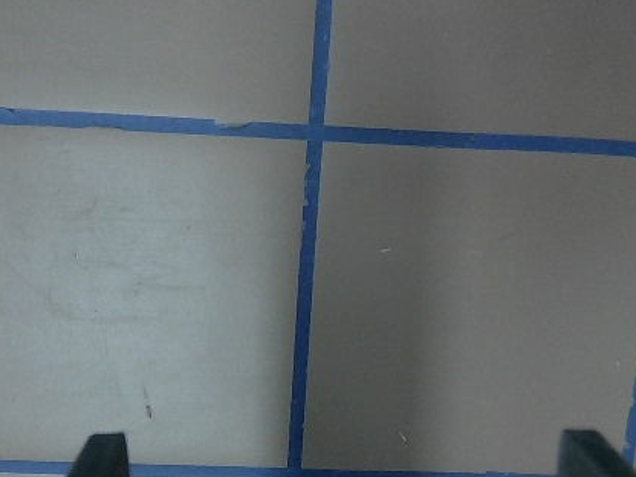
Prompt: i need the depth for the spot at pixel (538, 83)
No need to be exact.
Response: 46 cm

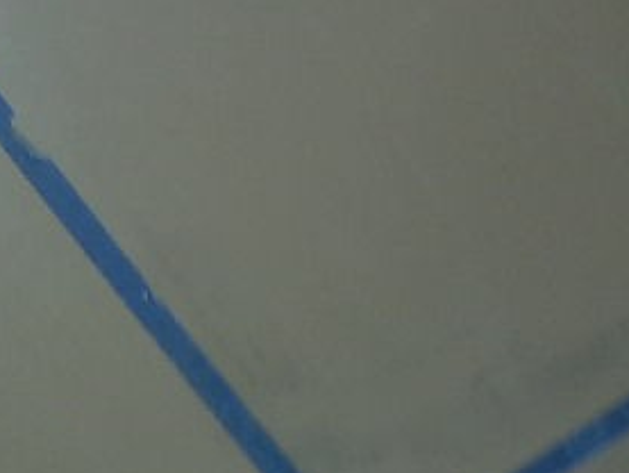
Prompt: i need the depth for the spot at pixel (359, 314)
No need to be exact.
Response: 33 cm

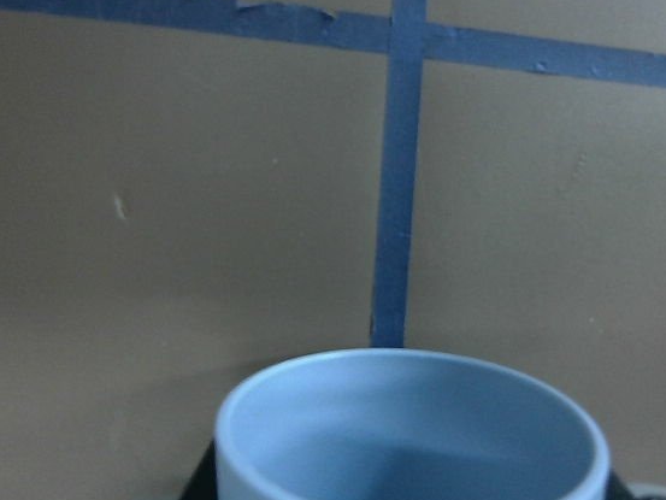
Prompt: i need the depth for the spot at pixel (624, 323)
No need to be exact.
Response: 17 cm

